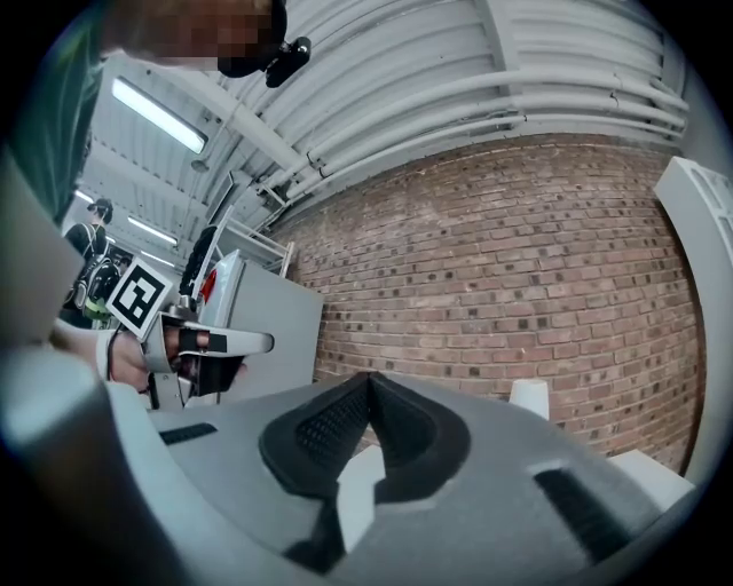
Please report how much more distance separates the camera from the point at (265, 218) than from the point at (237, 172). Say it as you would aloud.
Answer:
Five hundred fourteen millimetres.
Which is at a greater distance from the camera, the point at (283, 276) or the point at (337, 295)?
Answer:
The point at (283, 276).
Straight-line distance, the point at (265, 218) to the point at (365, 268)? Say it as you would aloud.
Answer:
One thousand seven hundred thirty-nine millimetres.
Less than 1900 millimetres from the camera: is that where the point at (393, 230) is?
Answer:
Yes.
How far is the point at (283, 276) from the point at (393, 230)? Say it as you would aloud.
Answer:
Nine hundred seventy-six millimetres.
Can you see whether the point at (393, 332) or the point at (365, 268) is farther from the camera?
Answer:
The point at (365, 268).
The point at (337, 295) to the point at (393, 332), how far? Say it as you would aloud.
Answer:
Four hundred forty millimetres.
